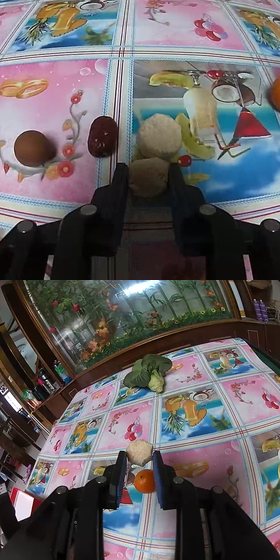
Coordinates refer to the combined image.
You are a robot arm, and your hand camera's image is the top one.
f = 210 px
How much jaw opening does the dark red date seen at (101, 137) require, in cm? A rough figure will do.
That'd be about 2cm.
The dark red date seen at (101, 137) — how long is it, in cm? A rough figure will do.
I'd say 3cm.
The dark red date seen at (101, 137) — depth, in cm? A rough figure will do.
That's 13cm.
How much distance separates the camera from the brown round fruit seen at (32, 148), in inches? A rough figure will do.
It's about 5in away.
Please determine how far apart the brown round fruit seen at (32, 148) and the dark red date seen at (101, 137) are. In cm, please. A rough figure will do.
approx 4cm
